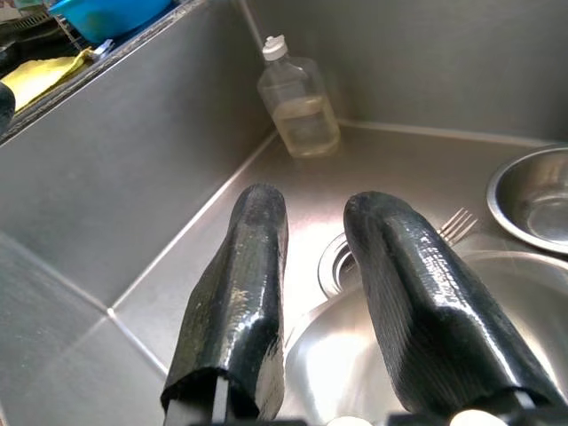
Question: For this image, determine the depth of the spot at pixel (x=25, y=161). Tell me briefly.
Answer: Relative to the camera, the spot at pixel (x=25, y=161) sits at a depth of 34.4 cm.

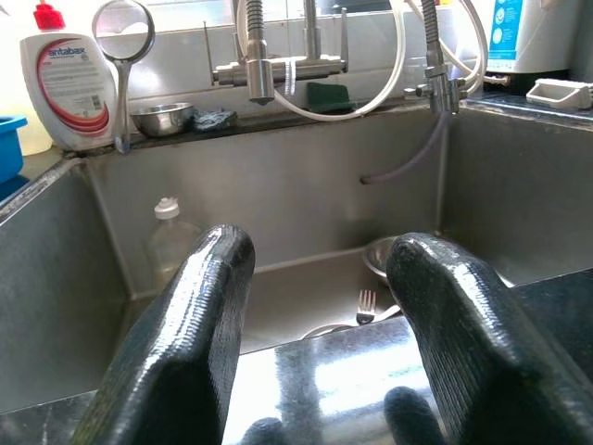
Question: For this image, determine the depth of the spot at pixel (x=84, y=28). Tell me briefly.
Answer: Relative to the camera, the spot at pixel (x=84, y=28) sits at a depth of 45.3 cm.

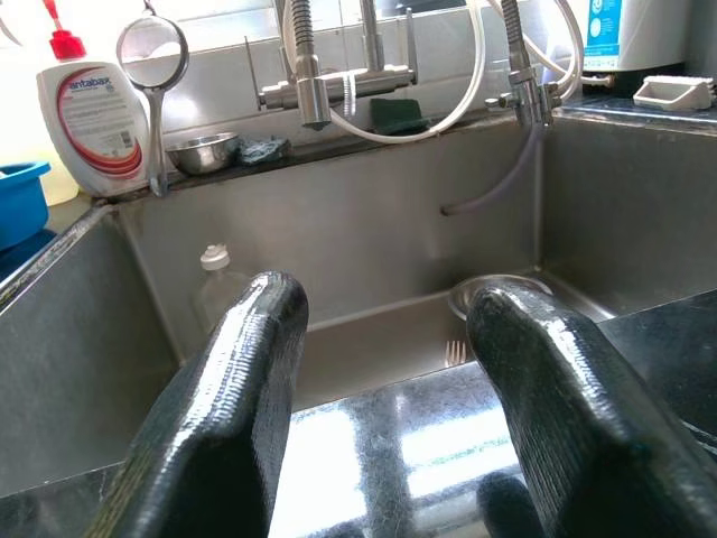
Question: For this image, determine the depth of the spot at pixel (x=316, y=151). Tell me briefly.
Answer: Relative to the camera, the spot at pixel (x=316, y=151) sits at a depth of 52.6 cm.

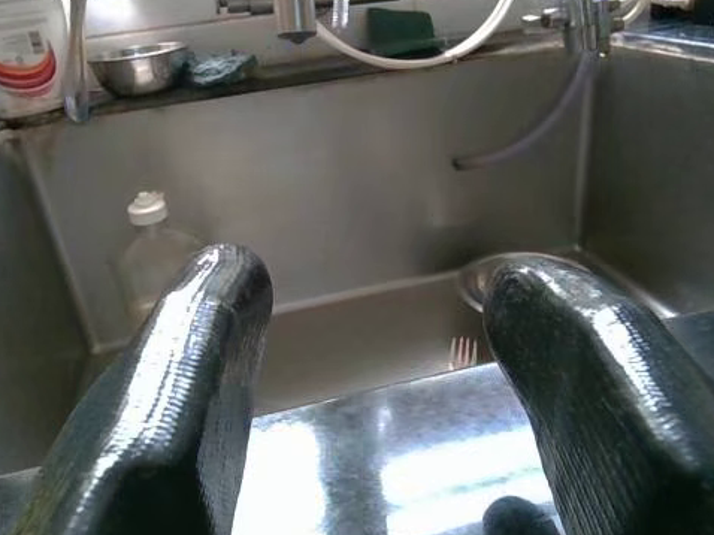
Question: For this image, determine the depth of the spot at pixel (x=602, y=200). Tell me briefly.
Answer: Relative to the camera, the spot at pixel (x=602, y=200) sits at a depth of 58.7 cm.

